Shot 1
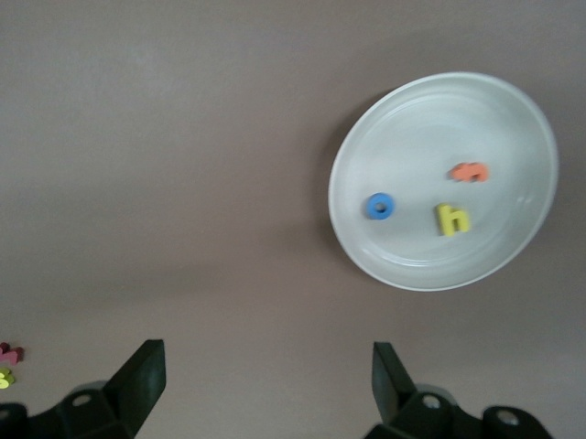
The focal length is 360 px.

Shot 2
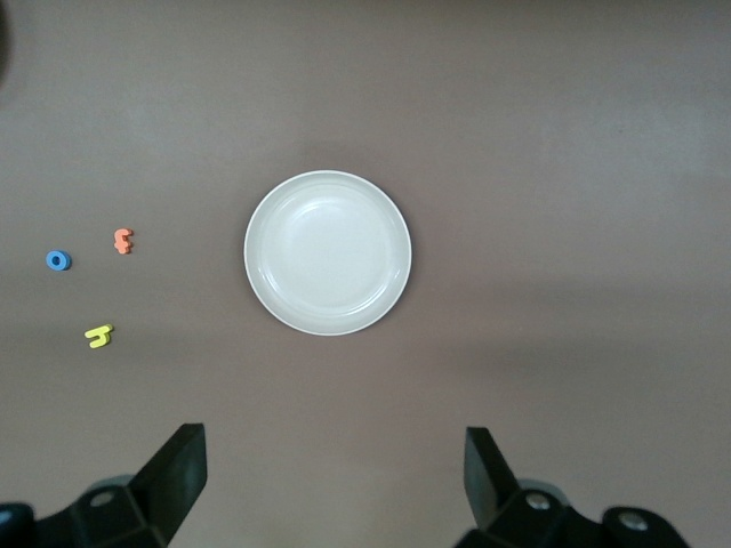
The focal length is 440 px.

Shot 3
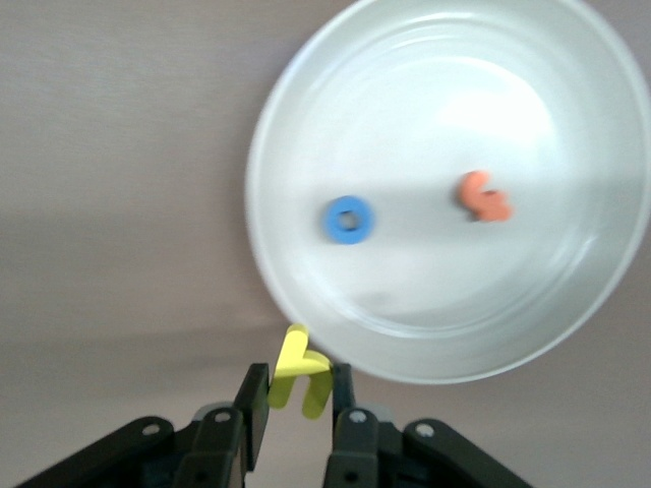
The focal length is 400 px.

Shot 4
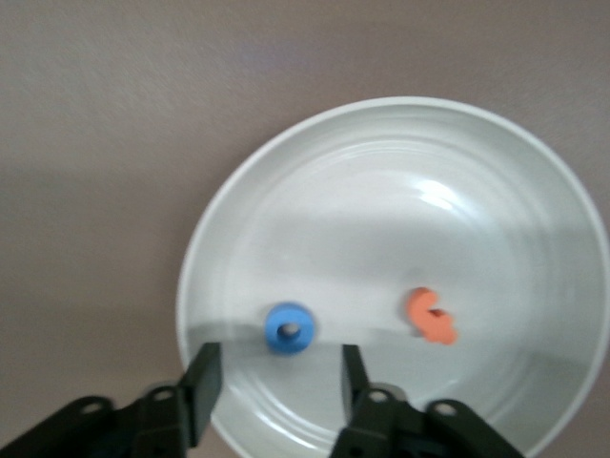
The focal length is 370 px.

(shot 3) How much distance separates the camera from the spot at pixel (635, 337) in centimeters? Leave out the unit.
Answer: 24.1
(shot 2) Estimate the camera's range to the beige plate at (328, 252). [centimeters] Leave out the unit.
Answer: 54.4
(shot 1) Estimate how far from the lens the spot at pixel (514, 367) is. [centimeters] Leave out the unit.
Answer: 40.3
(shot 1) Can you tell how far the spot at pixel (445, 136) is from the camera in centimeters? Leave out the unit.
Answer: 31.6
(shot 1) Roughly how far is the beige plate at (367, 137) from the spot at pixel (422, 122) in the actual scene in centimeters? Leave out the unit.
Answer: 5.0
